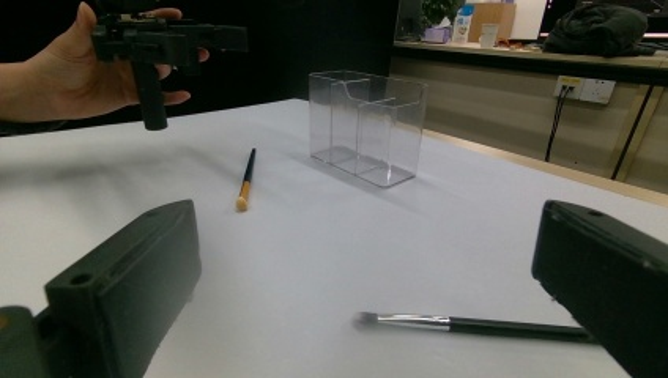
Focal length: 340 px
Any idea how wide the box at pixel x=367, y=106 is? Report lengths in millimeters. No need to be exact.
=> 130 mm
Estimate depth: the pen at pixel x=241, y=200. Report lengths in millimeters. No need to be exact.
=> 307 mm
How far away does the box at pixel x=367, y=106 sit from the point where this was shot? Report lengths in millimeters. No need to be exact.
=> 335 mm
